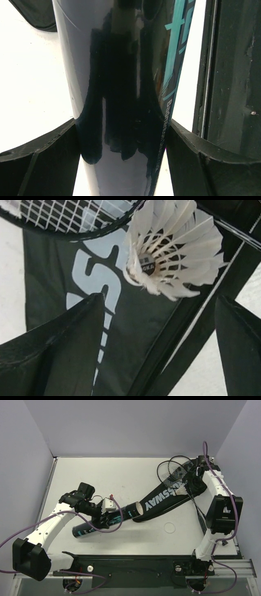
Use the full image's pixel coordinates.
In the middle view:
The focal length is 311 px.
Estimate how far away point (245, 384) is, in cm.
9.5
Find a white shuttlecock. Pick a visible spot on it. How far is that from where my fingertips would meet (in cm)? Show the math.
Where the fingertips would meet: pixel (158, 301), depth ≈ 14.9 cm
White shuttlecock: pixel (174, 247), depth ≈ 20.5 cm
Ahead = object depth - fingertip depth = 20.5 - 14.9 = 5.6 cm
Right of the fingertips ≈ 1.0 cm
Down from the fingertips ≈ -2.8 cm
Distance = √(ahead² + right² + down²) = √(5.6² + 1.0² + (-2.8)²) = 6.3 cm
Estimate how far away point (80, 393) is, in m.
0.106
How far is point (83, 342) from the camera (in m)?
0.111
